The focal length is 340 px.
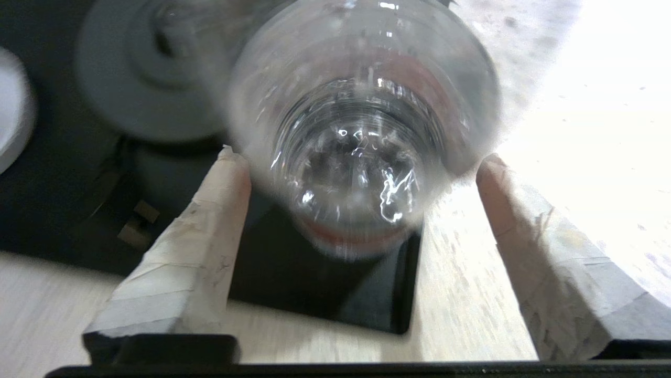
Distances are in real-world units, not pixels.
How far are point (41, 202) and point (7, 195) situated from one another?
0.86 inches

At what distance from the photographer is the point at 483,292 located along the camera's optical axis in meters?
0.179

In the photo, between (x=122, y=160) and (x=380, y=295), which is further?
(x=122, y=160)

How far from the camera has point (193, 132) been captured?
0.186 metres

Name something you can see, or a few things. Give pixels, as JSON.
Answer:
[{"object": "bottle", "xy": [362, 131]}]

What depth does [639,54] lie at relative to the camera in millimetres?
209

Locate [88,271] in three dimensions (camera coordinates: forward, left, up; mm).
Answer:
(190, 142, -46)

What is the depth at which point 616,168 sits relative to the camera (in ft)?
0.629

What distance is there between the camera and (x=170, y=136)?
0.612 ft

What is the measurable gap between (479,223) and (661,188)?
0.347 ft

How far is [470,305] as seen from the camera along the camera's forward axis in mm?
178

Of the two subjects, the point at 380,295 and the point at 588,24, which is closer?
the point at 380,295

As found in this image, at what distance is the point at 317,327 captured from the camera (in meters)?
0.179

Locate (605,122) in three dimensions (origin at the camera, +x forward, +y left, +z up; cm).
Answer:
(19.9, -16.2, 4.1)

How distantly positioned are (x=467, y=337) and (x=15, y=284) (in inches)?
9.94

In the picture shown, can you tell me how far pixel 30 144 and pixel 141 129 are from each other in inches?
3.46

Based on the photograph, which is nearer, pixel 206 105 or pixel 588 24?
pixel 206 105

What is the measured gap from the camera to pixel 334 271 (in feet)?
0.601
